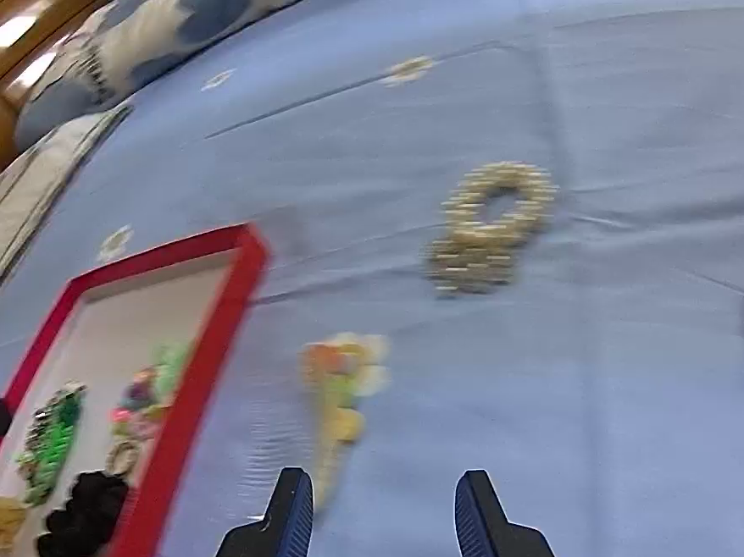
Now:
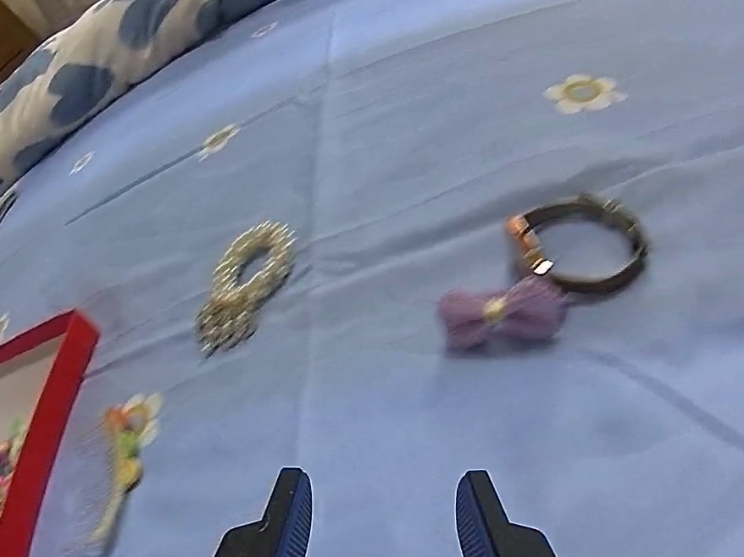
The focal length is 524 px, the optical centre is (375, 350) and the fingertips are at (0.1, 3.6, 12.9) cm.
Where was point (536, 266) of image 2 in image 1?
out of view
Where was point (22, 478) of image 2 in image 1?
[178, 417]
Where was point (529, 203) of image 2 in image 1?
out of view
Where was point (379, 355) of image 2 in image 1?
[680, 327]
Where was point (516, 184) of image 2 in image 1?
out of view
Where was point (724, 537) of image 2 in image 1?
out of view
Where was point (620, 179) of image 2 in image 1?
out of view
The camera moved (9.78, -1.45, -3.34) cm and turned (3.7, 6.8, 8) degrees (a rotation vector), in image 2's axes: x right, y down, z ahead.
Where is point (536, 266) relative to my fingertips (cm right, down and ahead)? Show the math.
Match in image 1: out of view, so can't triangulate
Estimated depth ≈ 20.6 cm
Right of the camera ≈ 6.6 cm
Down from the camera ≈ -3.4 cm
From the fingertips = (right, down, depth) − fingertips = (6.6, -3.4, 20.6) − (0.1, 3.6, 12.9) = (6.5, -7.0, 7.7) cm
Between the fingers? no
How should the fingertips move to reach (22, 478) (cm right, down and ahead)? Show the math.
Match in image 1: (178, 417)
Lens distortion: too large to triangulate
Estimated depth ≈ 26.4 cm
Right of the camera ≈ -22.0 cm
Down from the camera ≈ 8.0 cm
From the fingertips = (right, down, depth) − fingertips = (-22.0, 8.0, 26.4) − (0.1, 3.6, 12.9) = (-22.1, 4.4, 13.5) cm
Between the fingers? no
